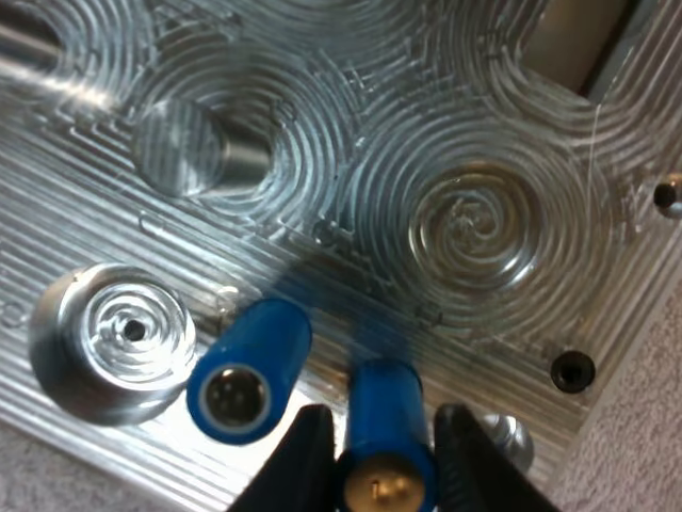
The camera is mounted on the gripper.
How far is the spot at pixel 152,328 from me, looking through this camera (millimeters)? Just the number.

158

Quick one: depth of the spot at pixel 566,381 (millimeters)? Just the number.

158

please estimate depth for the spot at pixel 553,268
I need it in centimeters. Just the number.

15.5

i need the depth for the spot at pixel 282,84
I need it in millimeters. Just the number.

149

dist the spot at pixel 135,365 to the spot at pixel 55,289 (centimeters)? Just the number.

2.6

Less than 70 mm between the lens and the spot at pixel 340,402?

no

